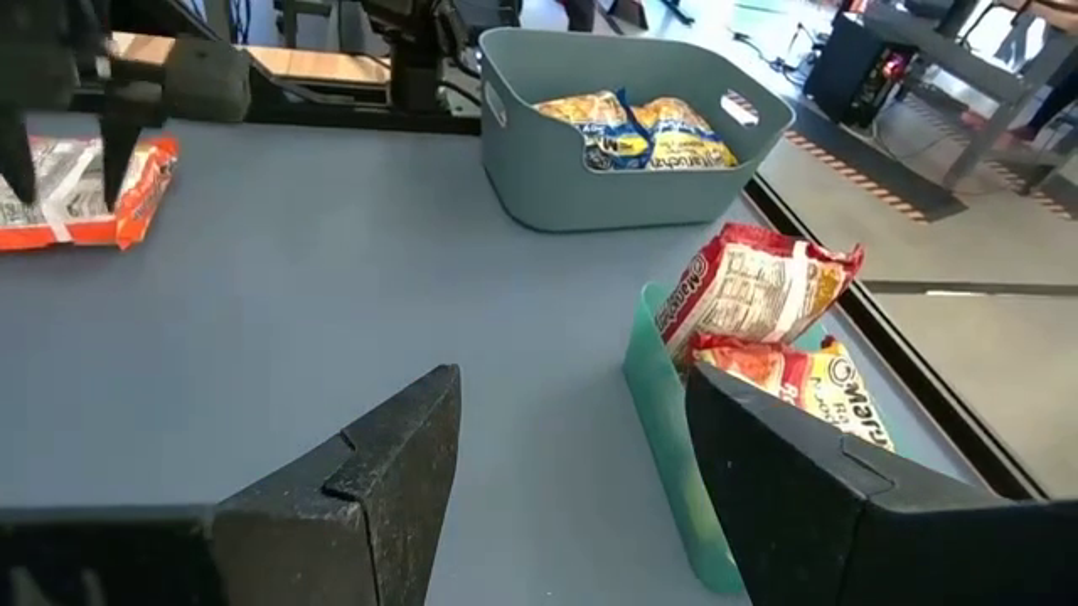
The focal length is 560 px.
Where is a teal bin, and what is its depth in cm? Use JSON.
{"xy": [560, 196], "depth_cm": 47.2}
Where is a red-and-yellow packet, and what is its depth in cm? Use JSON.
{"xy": [814, 379], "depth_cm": 32.1}
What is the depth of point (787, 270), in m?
0.33
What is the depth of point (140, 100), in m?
0.30
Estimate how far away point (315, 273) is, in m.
0.41
